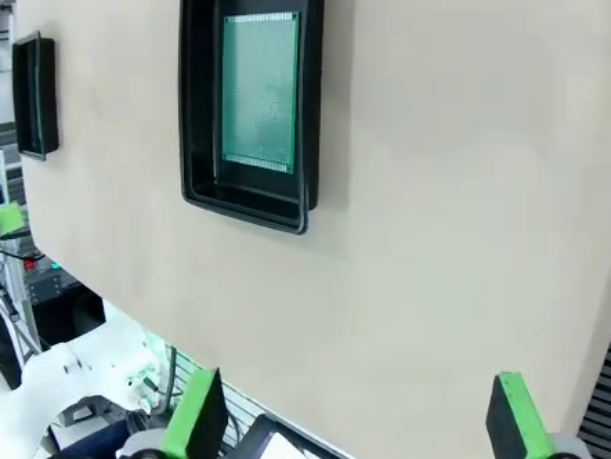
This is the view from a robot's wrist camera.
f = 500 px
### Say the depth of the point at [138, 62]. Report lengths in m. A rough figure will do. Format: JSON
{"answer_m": 0.48}

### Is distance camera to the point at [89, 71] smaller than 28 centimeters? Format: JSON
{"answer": false}

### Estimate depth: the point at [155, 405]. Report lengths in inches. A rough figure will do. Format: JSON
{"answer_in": 35}

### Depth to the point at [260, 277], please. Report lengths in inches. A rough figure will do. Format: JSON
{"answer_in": 17}

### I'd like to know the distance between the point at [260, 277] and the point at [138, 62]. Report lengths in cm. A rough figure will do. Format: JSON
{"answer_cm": 26}

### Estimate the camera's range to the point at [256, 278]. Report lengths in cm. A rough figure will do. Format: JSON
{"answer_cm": 43}

